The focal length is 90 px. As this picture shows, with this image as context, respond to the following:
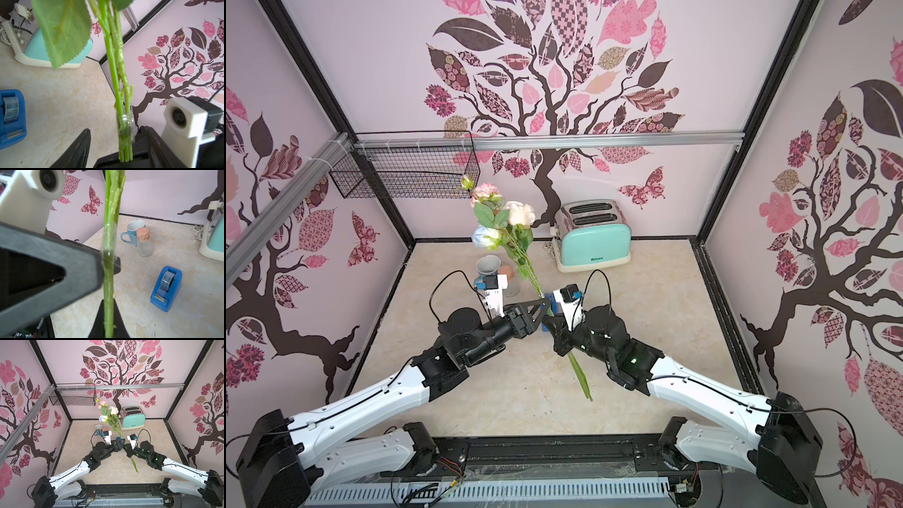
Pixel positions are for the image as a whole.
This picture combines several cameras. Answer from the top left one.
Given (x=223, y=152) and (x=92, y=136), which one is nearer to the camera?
(x=223, y=152)

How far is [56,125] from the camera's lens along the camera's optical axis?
0.334 m

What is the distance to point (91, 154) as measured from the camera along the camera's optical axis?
0.375 m

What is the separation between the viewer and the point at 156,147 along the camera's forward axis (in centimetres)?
7.1

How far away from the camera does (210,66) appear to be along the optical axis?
1.665ft

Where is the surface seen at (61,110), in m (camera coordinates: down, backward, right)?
(0.093, -0.375, -0.189)

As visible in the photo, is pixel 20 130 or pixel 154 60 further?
pixel 154 60

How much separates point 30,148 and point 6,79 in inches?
7.78

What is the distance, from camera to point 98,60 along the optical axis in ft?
2.959

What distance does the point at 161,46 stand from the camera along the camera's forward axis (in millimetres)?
644

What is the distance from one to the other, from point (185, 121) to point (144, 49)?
0.701 meters

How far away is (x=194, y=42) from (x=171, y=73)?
22.0cm

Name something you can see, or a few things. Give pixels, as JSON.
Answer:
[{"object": "tape band", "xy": [125, 128]}]

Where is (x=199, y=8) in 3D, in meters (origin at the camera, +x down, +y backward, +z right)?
(-0.442, -0.533, 0.548)

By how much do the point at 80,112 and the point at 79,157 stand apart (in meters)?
0.381

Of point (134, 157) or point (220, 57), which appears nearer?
point (134, 157)

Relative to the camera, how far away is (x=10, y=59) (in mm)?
332

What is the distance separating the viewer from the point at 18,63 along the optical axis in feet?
1.129
